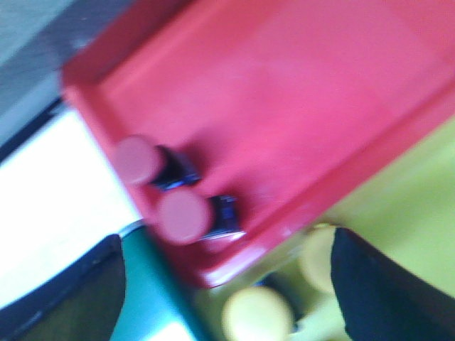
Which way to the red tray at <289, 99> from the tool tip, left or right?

right

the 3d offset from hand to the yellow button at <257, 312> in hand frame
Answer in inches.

0.6 to the right / 3.2 down / 2.4 forward

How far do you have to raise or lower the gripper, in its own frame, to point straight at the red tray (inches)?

0.7 up

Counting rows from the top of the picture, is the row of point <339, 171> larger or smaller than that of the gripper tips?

Smaller.

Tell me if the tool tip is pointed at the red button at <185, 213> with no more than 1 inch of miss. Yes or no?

No.

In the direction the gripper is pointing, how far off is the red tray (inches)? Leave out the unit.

7.8

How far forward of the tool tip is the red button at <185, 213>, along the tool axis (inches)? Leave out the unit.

3.9

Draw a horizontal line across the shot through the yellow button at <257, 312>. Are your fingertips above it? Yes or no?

Yes.

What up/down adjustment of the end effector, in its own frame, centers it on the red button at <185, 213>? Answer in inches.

1.5 down

